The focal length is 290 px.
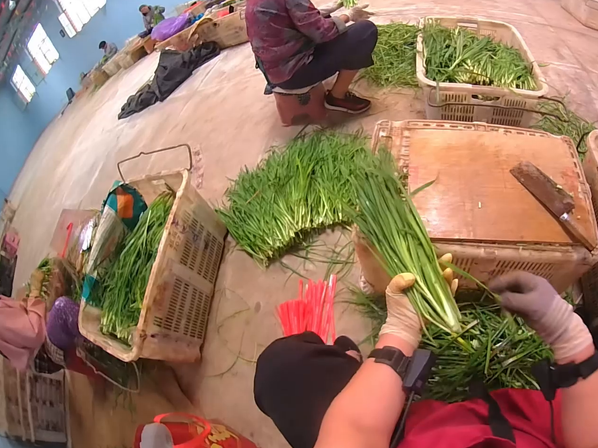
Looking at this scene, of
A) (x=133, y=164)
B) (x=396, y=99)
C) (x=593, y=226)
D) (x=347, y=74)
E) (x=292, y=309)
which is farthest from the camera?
(x=133, y=164)

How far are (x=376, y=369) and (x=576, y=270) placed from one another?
0.533m

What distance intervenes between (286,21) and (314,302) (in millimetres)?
1076

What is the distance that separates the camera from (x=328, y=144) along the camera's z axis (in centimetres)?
126.6

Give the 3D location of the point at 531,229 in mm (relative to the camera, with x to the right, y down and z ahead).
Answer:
(470, 11, 460)

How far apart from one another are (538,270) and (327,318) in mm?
657

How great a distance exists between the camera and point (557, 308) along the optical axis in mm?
265

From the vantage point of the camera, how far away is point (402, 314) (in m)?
0.465

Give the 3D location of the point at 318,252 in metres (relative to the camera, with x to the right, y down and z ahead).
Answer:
(0.069, 0.102, 1.050)

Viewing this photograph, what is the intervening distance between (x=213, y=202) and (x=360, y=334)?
0.900 m

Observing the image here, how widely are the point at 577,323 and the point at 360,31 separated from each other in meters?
1.261

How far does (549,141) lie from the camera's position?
53.7cm

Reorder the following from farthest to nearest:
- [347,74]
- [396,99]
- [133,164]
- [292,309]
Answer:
[133,164] > [396,99] > [347,74] > [292,309]

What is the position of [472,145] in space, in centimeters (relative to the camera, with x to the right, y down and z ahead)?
(41.6, -20.1, 60.4)

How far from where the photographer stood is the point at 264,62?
44.13 inches

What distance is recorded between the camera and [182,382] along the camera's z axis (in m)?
0.994

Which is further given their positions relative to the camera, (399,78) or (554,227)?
(399,78)

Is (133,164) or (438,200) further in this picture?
(133,164)

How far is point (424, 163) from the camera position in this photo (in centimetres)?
62.7

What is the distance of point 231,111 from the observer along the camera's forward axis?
5.708 feet

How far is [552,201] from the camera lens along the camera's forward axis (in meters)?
0.459

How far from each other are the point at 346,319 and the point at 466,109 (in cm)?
84.1

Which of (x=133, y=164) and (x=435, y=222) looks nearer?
(x=435, y=222)
